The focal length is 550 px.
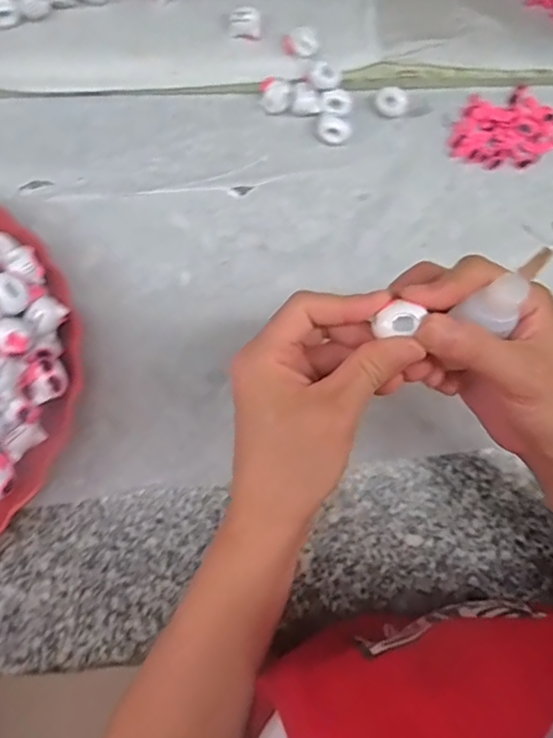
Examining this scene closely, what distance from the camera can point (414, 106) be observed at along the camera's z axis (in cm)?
42.5

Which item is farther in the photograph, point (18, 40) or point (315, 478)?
point (18, 40)

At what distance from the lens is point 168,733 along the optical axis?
28.6cm

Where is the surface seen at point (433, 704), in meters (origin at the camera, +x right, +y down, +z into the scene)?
(0.052, 0.112, 0.210)

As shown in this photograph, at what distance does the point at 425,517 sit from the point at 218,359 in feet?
0.566

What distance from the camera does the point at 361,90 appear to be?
423mm

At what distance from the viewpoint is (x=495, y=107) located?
1.412 feet

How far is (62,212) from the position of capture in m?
0.380

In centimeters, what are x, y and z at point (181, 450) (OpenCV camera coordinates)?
(-6.5, 5.3, 37.5)

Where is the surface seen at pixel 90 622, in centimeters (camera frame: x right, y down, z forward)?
(-11.6, 15.5, 35.4)

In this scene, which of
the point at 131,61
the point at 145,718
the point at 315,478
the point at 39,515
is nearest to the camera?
the point at 315,478

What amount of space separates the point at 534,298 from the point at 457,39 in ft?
0.878

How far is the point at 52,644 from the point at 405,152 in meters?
0.418

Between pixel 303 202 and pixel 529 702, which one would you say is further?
pixel 303 202

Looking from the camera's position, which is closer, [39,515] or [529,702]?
[529,702]

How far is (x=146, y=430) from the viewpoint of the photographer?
1.213 ft

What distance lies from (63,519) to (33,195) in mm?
227

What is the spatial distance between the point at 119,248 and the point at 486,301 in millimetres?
250

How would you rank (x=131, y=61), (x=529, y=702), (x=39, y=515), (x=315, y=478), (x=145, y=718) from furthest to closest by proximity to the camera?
(x=131, y=61) → (x=39, y=515) → (x=145, y=718) → (x=315, y=478) → (x=529, y=702)

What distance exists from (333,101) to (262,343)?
247 millimetres

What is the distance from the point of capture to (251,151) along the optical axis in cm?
40.3

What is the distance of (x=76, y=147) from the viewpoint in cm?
38.8

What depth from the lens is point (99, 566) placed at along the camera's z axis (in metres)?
0.359
